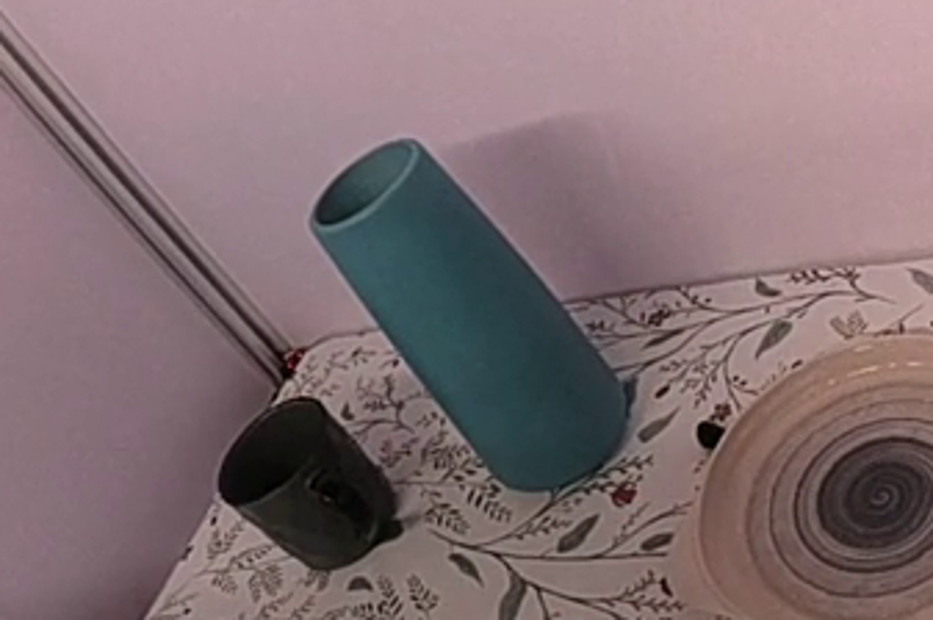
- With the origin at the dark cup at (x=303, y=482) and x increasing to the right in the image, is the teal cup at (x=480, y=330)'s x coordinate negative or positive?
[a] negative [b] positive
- [b]
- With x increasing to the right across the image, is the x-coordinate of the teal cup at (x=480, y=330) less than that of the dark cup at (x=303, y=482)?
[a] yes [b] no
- [b]
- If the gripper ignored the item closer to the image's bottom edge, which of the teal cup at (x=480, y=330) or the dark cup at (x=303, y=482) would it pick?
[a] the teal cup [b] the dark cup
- [a]
